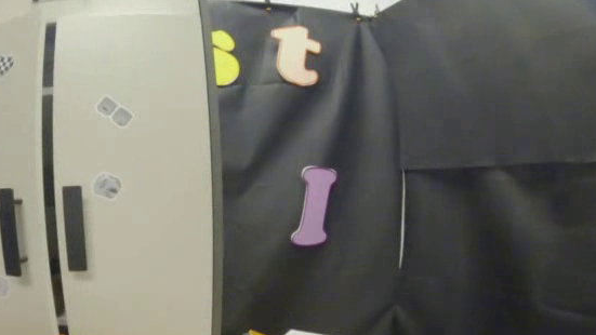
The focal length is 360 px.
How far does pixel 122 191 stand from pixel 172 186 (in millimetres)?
78

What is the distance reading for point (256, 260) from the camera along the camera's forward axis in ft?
3.689

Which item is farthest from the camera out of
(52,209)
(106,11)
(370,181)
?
(370,181)

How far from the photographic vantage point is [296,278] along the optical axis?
115.8 centimetres

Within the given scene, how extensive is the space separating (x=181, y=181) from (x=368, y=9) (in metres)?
1.348

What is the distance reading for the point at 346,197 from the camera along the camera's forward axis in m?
1.237

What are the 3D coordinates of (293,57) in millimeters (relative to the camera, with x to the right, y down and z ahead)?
(15, -460, 1259)

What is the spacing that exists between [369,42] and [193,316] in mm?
1288

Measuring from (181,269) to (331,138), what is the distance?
2.776 feet

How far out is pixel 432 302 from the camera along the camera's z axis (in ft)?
3.524

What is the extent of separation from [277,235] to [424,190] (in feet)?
1.812

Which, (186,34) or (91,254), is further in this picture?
(186,34)

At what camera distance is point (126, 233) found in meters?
0.458

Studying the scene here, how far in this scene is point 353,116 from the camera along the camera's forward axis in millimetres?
1286

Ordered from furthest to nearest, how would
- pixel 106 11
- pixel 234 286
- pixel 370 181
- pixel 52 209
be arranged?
pixel 370 181, pixel 234 286, pixel 106 11, pixel 52 209

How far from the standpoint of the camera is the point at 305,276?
3.830ft

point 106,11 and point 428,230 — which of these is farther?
point 428,230

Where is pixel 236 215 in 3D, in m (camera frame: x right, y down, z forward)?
(-0.201, 0.180, 1.124)

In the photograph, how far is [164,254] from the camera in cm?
49.3

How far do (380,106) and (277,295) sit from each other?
2.786 feet

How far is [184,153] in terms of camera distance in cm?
51.8

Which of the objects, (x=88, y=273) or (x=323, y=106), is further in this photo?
(x=323, y=106)

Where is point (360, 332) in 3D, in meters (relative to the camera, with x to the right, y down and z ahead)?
(0.302, 0.681, 1.202)
